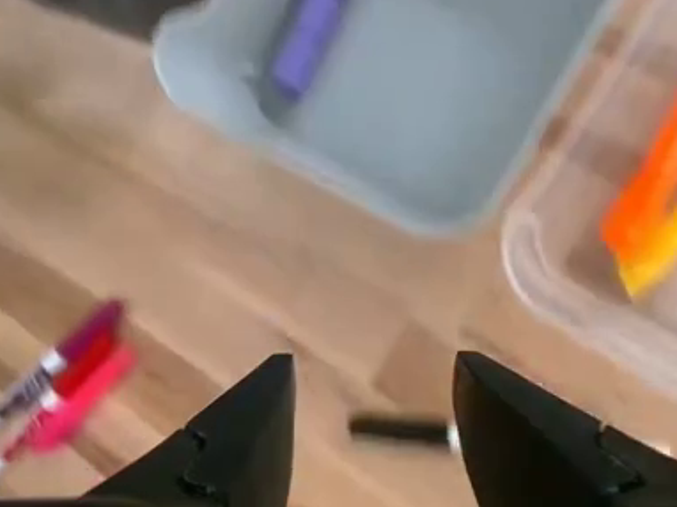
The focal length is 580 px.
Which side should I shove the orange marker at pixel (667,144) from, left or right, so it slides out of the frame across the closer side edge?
Left.
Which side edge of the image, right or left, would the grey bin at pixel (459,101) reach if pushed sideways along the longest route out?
Left.
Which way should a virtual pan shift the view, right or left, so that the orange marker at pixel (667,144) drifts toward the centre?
Right.
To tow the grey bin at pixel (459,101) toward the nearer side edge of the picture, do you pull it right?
Yes.
